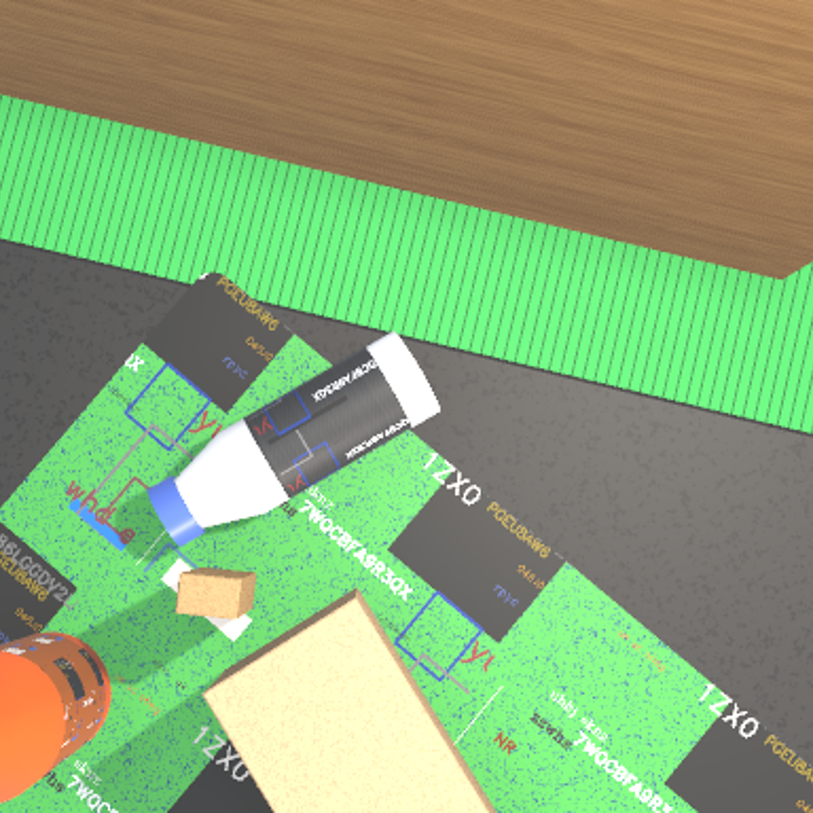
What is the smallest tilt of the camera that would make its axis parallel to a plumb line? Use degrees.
5 deg
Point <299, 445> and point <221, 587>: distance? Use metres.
0.08 m
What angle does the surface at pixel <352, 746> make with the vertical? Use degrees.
90 deg
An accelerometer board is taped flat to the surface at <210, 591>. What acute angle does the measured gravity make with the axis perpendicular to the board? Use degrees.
0 deg
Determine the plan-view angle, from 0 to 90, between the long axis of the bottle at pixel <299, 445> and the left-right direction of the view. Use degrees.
30 deg
